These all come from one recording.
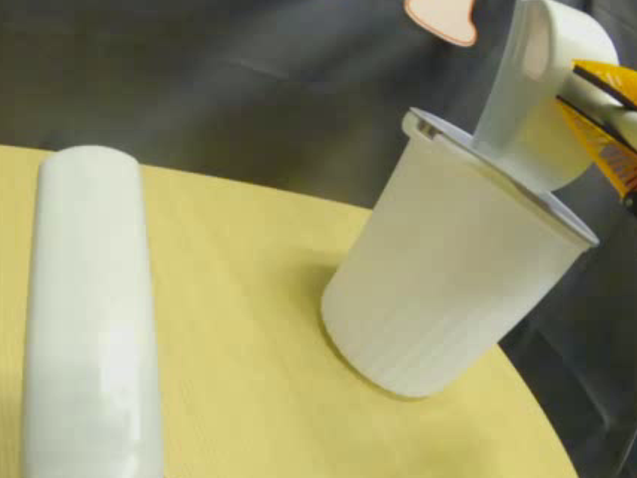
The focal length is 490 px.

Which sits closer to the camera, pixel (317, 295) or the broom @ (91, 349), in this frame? the broom @ (91, 349)
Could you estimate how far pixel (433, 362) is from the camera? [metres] approx. 0.496m
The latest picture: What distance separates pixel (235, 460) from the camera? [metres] approx. 0.344m
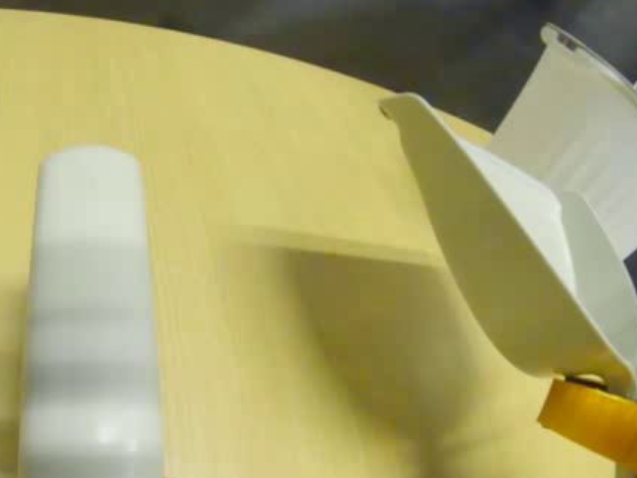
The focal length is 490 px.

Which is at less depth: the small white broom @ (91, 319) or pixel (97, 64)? the small white broom @ (91, 319)
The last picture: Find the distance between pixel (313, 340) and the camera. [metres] approx. 0.307m
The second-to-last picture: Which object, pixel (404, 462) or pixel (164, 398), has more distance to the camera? pixel (404, 462)
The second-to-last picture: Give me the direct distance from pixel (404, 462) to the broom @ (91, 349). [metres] approx. 0.444m
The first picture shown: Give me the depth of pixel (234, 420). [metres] approx. 0.380m
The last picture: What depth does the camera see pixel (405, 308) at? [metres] approx. 0.380m
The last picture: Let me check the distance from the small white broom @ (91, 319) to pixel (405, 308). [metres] approx. 0.302m
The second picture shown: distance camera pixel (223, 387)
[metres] approx. 0.250m
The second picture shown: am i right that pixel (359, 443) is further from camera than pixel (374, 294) no
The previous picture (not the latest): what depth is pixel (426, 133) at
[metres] approx. 0.484m
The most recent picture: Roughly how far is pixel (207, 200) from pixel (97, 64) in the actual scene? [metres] approx. 0.228m
